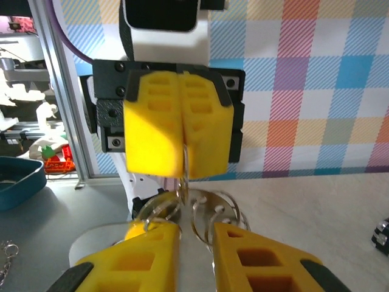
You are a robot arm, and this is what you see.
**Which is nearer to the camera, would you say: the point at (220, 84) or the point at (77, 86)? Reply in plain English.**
The point at (220, 84) is closest.

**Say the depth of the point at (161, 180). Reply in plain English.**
43.4 centimeters, roughly.

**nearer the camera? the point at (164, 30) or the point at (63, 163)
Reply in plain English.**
The point at (164, 30) sits closer.

